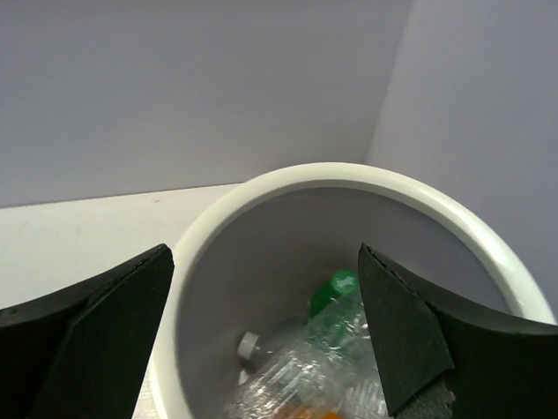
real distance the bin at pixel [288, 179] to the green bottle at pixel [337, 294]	0.131 m
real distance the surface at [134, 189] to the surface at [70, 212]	0.114 m
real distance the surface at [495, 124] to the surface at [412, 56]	0.176 m
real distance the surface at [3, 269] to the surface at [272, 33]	0.532 m
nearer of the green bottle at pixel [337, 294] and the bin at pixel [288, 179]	The bin
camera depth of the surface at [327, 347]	0.305 m
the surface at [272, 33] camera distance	0.435 m
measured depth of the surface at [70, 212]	0.595 m
